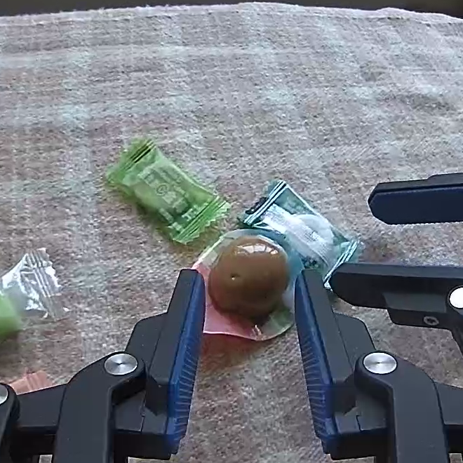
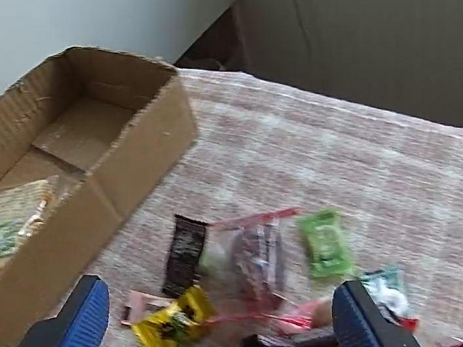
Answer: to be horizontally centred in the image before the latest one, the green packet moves right.
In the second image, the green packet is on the right.
